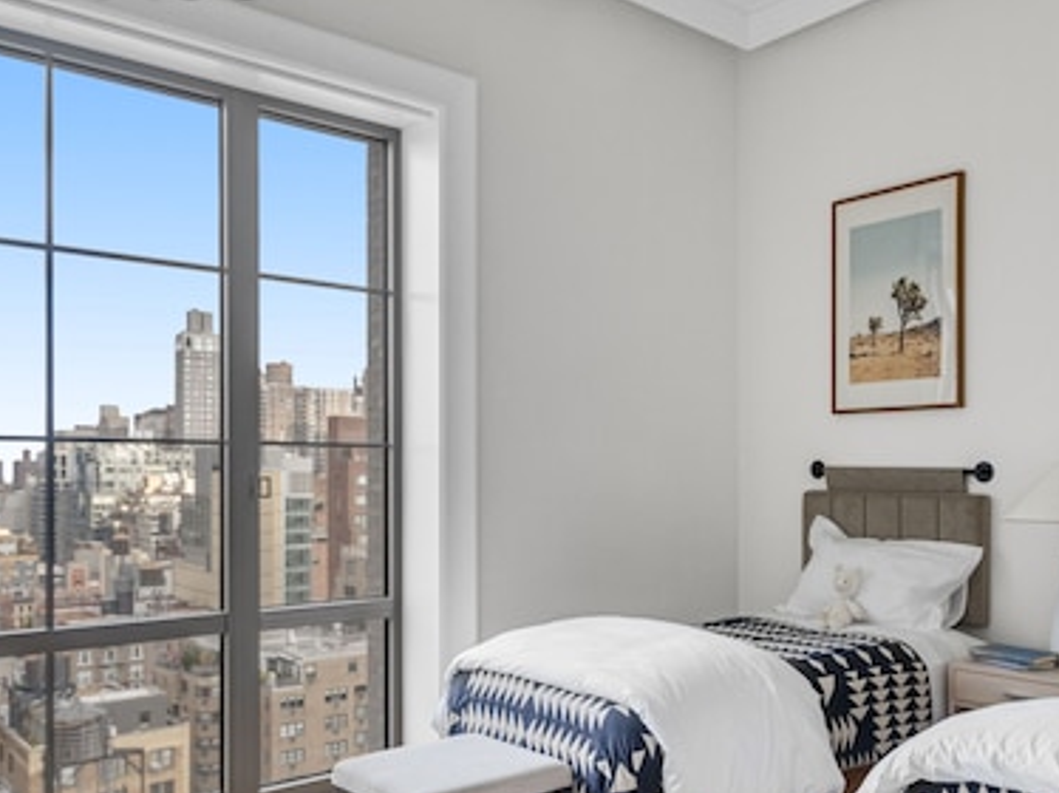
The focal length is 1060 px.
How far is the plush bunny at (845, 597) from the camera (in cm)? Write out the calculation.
Edge pixels: (845, 565), (845, 628)
True span: about 22.1 cm
Span in pixels = 628 - 565 = 63 px
Depth = focal length * true span / span in pixels = 1060 * 22.1 / 63 = 371.8 cm
